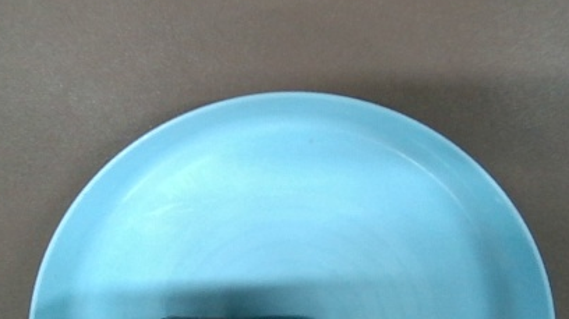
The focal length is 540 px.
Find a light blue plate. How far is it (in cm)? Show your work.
Pixel: (322, 208)
Edges: (34, 295), (550, 295)
Span in pixels = 550 − 34 = 516 px
Real span ≈ 17.9 cm
Distance = focal length × real span ÷ span in pixels = 540 × 17.9 ÷ 516 = 18.7 cm
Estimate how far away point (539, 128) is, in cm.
20.0
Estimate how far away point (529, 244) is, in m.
0.183
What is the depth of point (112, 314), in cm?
20.1
